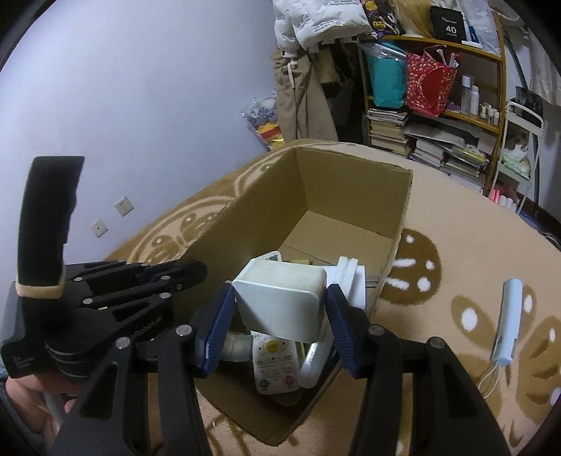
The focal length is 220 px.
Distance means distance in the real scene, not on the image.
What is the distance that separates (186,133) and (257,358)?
1169mm

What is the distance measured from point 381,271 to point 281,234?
135 millimetres

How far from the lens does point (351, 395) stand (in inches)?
6.08

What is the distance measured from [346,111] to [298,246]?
3.545 ft

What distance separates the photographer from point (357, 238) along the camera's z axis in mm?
272

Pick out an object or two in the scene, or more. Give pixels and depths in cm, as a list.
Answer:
- white remote (275, 365): 15.6 cm
- white plug adapter (281, 305): 10.6 cm
- open cardboard box (351, 186): 24.2 cm

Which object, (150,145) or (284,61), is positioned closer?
(284,61)

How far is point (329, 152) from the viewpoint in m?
0.227

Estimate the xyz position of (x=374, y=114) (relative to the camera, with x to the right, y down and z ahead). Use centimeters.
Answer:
(46.7, -57.7, 86.5)

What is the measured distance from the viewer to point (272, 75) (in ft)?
3.563

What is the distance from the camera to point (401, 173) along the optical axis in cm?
18.6

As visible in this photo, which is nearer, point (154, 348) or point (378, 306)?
point (154, 348)

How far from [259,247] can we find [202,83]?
112.4 cm

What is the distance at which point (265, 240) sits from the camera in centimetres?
25.8

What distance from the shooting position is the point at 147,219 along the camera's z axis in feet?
3.585

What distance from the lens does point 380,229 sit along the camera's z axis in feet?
0.851

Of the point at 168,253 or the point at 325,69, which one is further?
the point at 325,69

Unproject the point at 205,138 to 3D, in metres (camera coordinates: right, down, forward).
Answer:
(-0.413, -0.532, 1.084)
